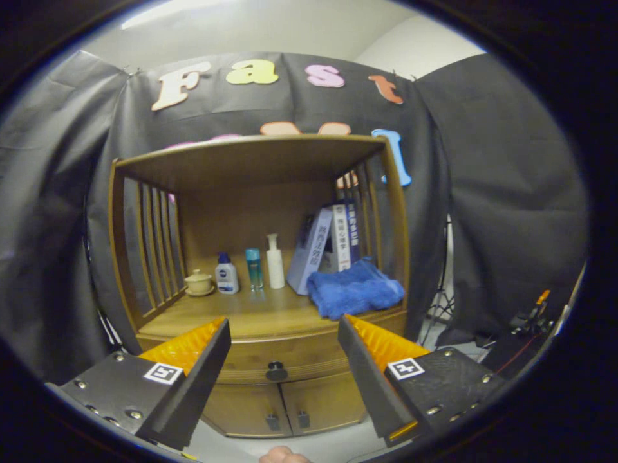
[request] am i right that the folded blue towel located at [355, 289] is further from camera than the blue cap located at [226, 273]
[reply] No.
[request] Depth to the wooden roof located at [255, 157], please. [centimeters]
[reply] Approximately 40.6 centimeters.
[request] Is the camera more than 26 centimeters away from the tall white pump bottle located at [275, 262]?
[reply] Yes.
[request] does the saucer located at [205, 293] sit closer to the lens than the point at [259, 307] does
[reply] No.
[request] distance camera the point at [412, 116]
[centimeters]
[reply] Approximately 88.2 centimeters.
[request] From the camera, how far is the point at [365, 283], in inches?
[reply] Approximately 15.9 inches.
